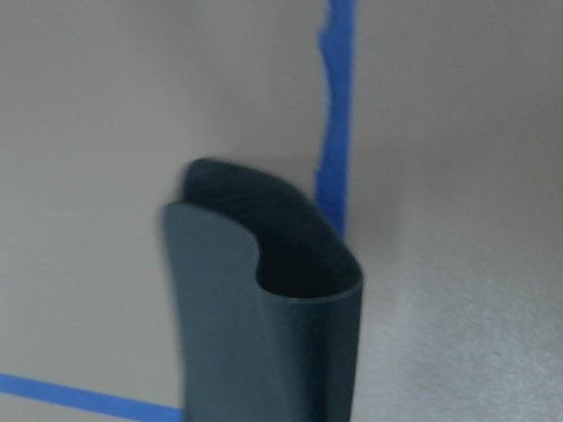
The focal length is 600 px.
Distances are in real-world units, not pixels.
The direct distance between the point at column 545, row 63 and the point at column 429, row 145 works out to 4 cm.
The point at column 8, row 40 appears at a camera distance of 20 cm.
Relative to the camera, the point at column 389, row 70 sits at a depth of 17 cm.
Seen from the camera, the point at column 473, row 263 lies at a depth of 18 cm.
